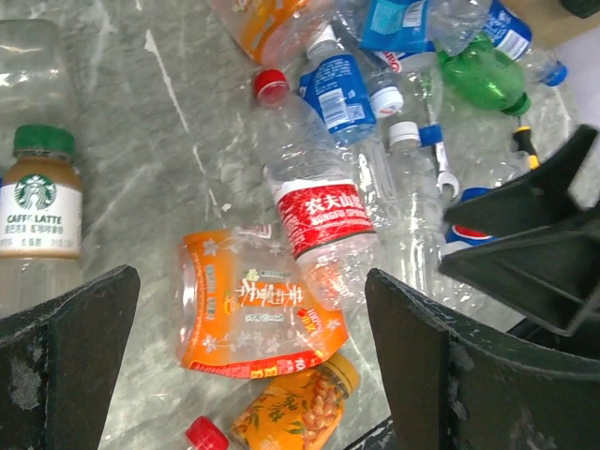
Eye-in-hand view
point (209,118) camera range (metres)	0.37
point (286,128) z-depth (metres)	0.37
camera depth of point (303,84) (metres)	0.40
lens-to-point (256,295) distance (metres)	0.31
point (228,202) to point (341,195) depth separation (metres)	0.05
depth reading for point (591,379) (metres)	0.05
